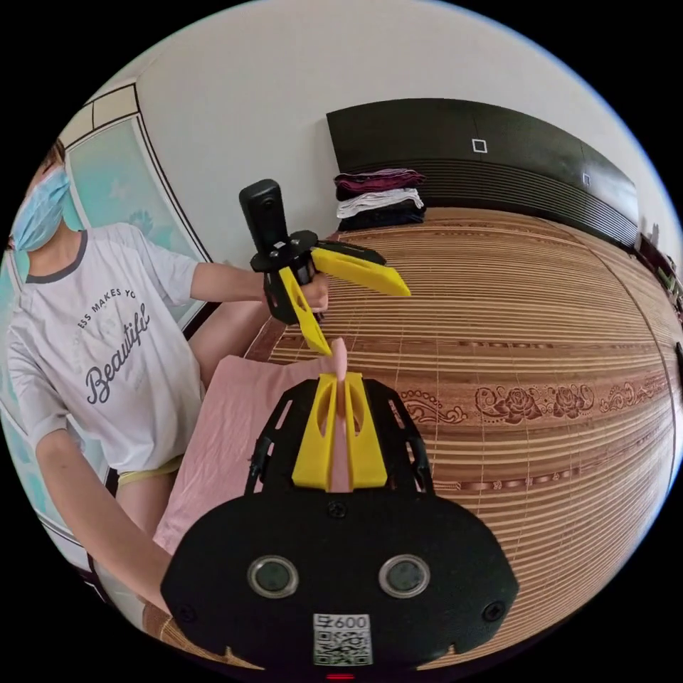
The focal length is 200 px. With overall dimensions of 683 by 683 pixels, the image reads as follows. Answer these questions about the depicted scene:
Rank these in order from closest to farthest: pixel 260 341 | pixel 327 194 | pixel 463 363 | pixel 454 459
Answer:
pixel 454 459 → pixel 463 363 → pixel 260 341 → pixel 327 194

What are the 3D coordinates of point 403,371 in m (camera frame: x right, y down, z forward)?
(0.120, 0.039, 0.350)

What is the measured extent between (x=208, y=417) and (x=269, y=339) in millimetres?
247

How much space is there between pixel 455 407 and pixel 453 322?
0.621 feet

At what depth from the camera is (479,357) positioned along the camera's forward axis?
0.317 metres

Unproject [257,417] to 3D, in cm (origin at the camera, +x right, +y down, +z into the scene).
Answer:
(-15.1, 12.8, 34.8)

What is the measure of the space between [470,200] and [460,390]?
136.7 centimetres

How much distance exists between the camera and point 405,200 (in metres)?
0.699

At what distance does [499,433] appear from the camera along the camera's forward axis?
22.8 cm

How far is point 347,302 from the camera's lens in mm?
517

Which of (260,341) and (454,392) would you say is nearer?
(454,392)

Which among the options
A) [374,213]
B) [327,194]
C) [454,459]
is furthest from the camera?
[327,194]

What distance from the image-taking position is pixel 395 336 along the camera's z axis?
0.405m

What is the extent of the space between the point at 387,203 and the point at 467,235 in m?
0.364

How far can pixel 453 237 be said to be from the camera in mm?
609

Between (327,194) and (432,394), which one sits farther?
(327,194)

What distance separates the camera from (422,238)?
649mm

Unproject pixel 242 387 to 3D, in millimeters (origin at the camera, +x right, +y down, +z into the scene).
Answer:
(-203, 81, 397)

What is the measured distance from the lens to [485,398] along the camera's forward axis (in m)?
0.269

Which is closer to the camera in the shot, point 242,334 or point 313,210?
point 242,334

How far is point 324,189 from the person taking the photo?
124.2 cm

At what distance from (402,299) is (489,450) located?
36.8cm

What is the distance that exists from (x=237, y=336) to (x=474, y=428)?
0.737m
